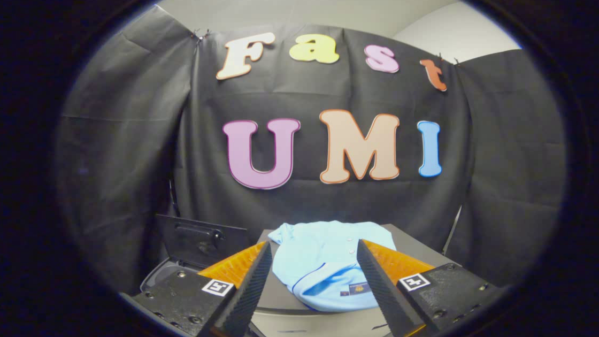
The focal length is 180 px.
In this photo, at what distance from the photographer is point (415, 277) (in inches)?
2.18

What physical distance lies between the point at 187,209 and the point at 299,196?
479 millimetres

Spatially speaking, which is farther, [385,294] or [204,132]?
[204,132]

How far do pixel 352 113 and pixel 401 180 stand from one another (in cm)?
35.7

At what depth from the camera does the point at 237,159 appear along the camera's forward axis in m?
0.61

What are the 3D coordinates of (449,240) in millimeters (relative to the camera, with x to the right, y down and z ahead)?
(877, 500, 662)

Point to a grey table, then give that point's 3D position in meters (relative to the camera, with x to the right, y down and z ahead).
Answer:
(419,249), at (0.221, 0.176, 0.240)

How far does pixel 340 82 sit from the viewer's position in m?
0.59

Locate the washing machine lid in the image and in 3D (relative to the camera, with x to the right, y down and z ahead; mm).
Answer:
(200, 241), at (-300, 243, 416)

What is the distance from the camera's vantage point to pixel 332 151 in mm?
592

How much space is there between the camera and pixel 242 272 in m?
0.09

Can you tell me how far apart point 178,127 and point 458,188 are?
131.8cm

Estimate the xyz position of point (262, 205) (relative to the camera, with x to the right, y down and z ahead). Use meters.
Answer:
(-0.140, 0.157, 0.628)

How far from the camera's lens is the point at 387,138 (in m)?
0.59

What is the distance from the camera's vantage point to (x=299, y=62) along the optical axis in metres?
0.59

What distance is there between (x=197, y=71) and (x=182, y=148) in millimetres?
406

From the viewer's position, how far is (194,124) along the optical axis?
0.60m

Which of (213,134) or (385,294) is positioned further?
(213,134)
